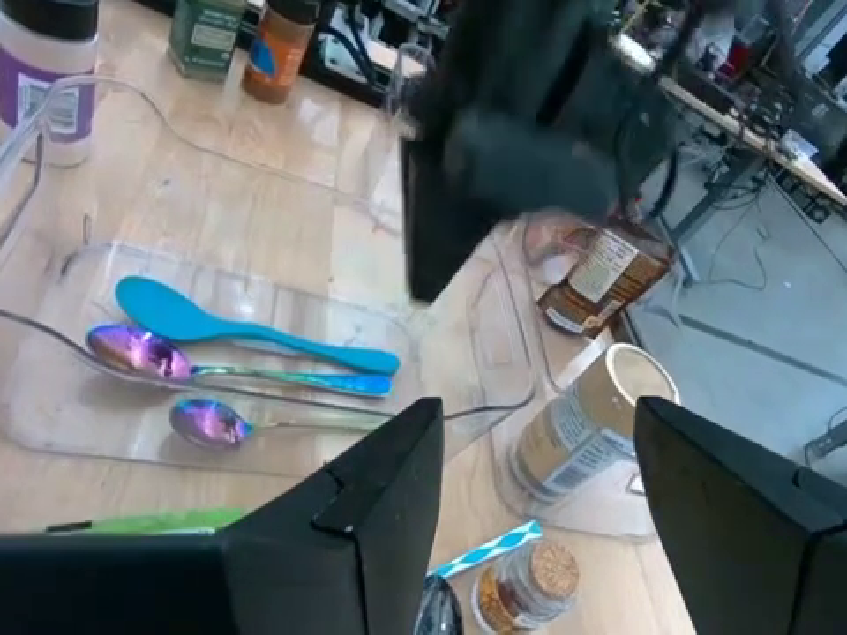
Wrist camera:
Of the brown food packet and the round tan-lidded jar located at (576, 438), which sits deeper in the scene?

The brown food packet

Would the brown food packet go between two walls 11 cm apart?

Yes

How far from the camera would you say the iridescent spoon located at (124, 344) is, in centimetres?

30.5 cm

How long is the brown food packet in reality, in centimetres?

11.9 cm

